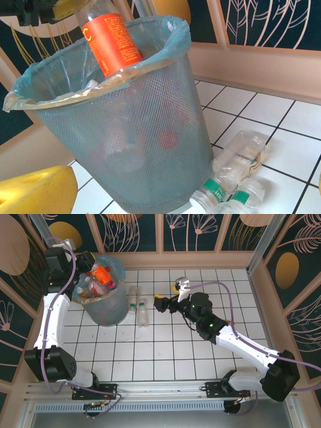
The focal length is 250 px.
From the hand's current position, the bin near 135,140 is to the left.
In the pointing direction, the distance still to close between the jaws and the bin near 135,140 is 18.9 centimetres.
